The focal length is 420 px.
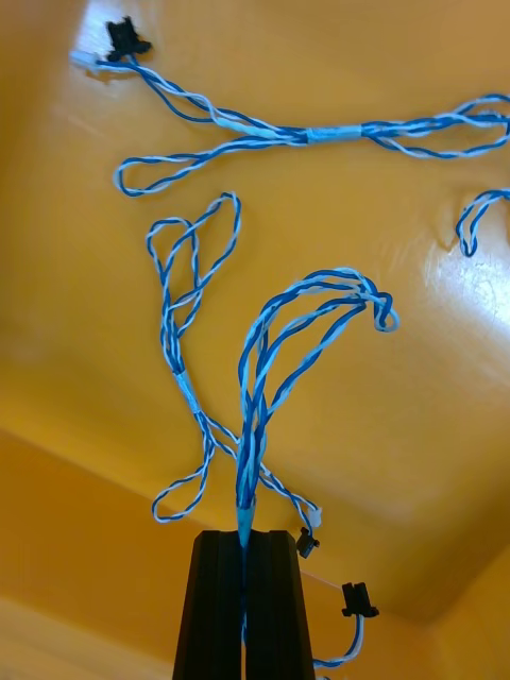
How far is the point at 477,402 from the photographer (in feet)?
0.597

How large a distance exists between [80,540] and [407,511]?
148 millimetres

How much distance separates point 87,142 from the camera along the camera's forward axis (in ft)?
0.496

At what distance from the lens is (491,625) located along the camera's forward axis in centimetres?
20.0

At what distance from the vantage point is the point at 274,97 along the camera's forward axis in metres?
0.146

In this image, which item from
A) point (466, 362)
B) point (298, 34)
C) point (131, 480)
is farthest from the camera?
point (131, 480)

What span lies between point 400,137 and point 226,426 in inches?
5.25

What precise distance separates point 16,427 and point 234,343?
0.107 m

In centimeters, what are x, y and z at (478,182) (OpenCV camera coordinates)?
(8.6, -5.8, 15.4)

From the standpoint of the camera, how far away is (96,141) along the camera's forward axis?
151mm

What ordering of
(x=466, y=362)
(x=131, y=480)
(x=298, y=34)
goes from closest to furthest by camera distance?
1. (x=298, y=34)
2. (x=466, y=362)
3. (x=131, y=480)

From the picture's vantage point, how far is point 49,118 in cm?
14.9

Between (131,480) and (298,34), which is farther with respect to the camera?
(131,480)

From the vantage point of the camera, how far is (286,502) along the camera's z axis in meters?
0.200

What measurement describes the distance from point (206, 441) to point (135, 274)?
0.257 feet

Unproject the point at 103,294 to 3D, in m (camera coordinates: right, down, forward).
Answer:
(-0.057, -0.018, 0.169)

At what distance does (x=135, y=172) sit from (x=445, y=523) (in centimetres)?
21.1

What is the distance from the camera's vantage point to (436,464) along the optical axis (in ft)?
0.631

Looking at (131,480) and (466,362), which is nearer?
(466,362)

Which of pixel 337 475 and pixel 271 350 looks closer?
pixel 271 350

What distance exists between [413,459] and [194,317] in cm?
11.9

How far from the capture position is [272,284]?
0.166 metres

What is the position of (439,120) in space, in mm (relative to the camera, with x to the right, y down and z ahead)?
(67, -76, 143)
